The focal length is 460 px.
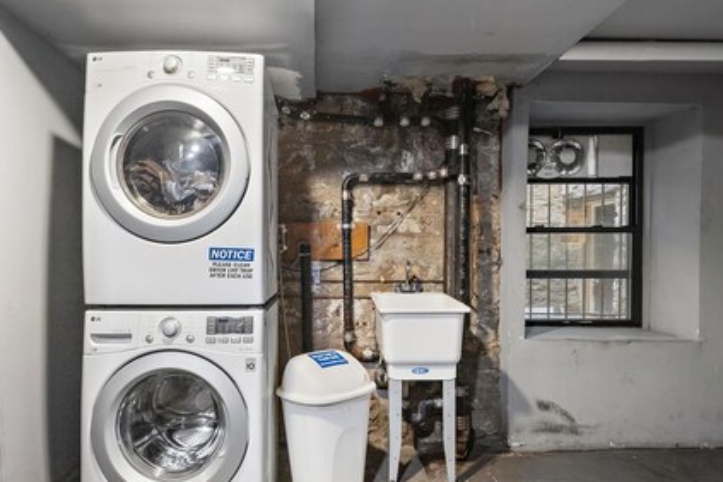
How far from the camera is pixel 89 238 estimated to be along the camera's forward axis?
151 centimetres

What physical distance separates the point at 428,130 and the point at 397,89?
29 cm

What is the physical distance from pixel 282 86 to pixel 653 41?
1819mm

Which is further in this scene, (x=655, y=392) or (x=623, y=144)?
(x=623, y=144)

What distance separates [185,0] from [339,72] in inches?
36.1

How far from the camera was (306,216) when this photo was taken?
2.56m

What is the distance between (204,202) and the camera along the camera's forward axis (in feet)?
5.39

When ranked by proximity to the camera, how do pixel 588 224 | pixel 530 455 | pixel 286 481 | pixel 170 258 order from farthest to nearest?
1. pixel 588 224
2. pixel 530 455
3. pixel 286 481
4. pixel 170 258

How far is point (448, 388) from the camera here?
83.8 inches

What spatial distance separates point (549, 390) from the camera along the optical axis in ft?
8.70

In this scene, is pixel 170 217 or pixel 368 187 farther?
pixel 368 187

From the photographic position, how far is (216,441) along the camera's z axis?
159 centimetres

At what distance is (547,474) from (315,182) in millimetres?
1928

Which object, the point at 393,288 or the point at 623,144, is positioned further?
the point at 623,144

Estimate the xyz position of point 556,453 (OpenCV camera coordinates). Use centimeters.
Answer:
(106, 117, 261)

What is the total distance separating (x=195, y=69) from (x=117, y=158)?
1.36ft

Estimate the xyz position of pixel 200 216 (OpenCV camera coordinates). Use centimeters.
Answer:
(-56, -9, 153)

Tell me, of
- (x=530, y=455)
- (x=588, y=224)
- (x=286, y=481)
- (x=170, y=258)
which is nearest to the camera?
(x=170, y=258)

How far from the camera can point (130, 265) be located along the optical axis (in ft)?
4.99

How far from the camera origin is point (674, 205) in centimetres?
297

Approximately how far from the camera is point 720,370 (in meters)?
2.76

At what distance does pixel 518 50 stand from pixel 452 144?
0.59 meters

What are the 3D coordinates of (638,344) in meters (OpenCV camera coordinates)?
(1.54, 0.58, 2.71)
